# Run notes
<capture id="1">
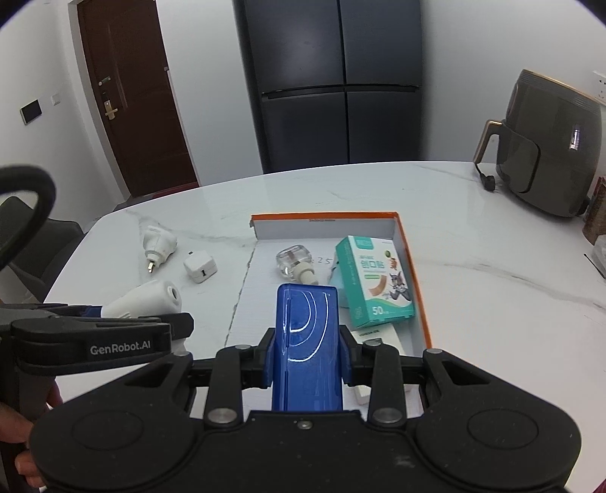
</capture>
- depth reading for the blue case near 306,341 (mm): 119
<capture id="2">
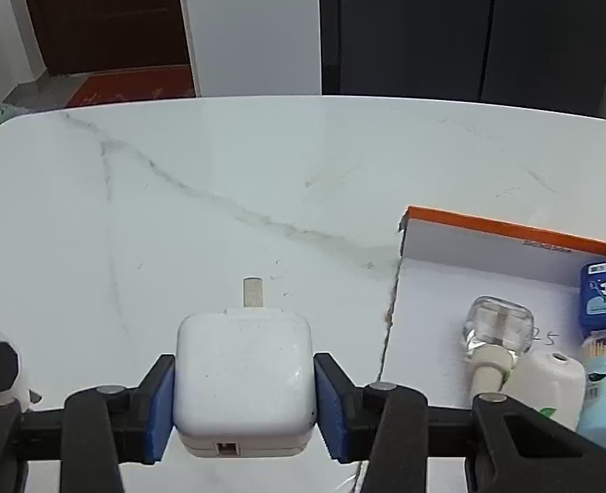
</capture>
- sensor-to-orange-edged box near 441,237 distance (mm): 361
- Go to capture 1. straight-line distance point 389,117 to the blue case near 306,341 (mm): 1439
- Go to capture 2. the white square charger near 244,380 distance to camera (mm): 122
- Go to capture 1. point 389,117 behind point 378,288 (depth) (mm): 955
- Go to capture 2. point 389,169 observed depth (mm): 470
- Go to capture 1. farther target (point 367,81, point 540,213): point 367,81
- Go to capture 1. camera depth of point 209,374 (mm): 86
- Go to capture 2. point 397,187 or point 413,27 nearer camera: point 397,187
